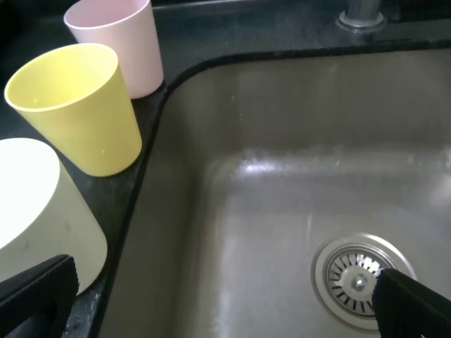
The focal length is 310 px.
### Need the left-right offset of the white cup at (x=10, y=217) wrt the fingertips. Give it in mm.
My estimate is 99 mm left.

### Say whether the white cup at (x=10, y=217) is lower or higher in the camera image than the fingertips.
In the camera image, the white cup at (x=10, y=217) appears higher than the fingertips.

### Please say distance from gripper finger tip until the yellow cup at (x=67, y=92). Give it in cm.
It's 21.4 cm.

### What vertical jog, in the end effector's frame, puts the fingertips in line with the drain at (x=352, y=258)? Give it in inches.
It's 8.1 in down.

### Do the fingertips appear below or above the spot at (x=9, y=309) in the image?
The fingertips appear above the spot at (x=9, y=309) in the image.

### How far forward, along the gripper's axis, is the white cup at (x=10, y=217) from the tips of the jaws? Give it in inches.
Estimated 1.5 in.

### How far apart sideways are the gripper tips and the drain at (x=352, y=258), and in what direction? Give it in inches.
Something like 6.2 in right.

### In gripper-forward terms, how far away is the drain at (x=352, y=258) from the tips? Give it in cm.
21.7 cm from the fingertips.

